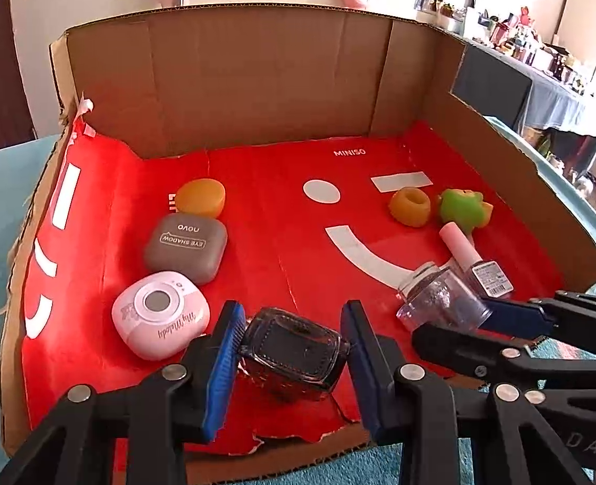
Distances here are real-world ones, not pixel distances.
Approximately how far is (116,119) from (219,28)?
0.117 meters

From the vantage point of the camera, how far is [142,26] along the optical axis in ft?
0.609

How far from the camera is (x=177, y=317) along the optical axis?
153 mm

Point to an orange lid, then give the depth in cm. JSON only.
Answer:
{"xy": [202, 197], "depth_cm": 22.3}

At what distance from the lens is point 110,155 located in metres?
0.230

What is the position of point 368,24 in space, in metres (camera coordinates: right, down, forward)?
(0.065, -0.195, 0.240)

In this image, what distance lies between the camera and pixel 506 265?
9.30 inches

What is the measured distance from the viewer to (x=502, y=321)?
14.3 centimetres

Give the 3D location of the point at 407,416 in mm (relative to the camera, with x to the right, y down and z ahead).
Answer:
(27, 43, 69)

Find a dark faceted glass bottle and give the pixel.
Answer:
(291, 357)

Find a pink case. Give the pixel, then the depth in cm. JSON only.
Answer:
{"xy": [160, 321], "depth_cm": 14.9}

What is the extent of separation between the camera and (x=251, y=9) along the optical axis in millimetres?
205

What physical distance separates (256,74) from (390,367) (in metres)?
0.252

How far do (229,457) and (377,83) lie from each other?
325 mm

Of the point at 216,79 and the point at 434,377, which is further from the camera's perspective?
the point at 216,79

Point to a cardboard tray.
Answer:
[478, 113]

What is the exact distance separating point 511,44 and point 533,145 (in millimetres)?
729

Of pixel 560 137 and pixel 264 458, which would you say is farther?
pixel 560 137

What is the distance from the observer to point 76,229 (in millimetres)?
174

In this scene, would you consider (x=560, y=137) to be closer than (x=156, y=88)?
No

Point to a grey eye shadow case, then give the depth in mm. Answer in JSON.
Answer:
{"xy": [186, 250], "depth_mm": 190}

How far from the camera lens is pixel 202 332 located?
0.531ft
